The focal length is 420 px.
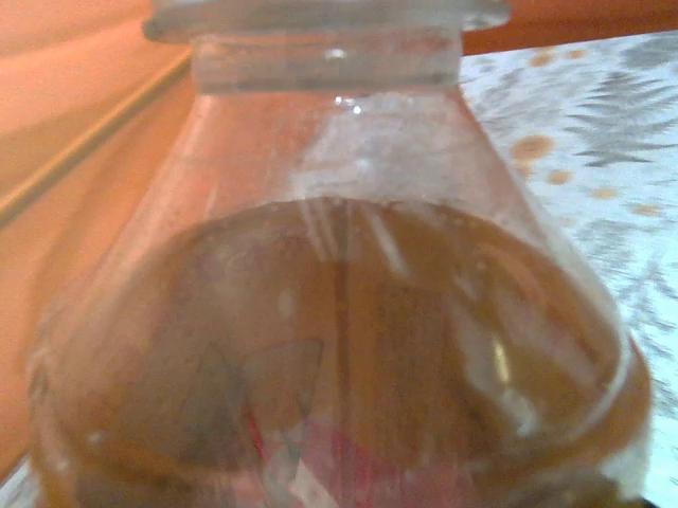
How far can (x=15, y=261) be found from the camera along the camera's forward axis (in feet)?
1.43

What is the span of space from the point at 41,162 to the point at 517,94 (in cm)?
54.0

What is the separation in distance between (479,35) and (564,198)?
38.9 cm

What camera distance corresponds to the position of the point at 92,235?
48.5 centimetres

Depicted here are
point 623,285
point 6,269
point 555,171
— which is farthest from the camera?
point 6,269

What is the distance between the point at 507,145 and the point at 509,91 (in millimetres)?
106

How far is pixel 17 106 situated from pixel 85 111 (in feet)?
0.20

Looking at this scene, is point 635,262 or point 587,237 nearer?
point 635,262

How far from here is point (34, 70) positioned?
41.8 centimetres

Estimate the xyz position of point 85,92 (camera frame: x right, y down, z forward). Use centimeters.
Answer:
(-28.2, -17.8, 45.4)

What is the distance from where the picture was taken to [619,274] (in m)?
0.29

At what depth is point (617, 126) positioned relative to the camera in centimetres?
38.7

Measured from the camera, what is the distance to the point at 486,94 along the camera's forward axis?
1.694 ft

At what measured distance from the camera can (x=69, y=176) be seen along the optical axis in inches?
18.04

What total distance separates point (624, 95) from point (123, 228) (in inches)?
22.71

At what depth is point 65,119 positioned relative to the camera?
445mm

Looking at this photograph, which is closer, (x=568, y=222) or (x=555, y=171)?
(x=568, y=222)

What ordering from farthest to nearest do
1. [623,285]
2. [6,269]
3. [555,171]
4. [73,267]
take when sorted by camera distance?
1. [73,267]
2. [6,269]
3. [555,171]
4. [623,285]

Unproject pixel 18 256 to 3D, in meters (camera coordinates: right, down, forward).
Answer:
(-0.344, 0.004, 0.437)

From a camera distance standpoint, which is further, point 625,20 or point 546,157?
point 625,20

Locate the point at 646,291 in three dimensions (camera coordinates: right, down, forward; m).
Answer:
(0.208, 0.026, 0.277)

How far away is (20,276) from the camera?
0.44 metres

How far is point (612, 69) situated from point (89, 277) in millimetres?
636
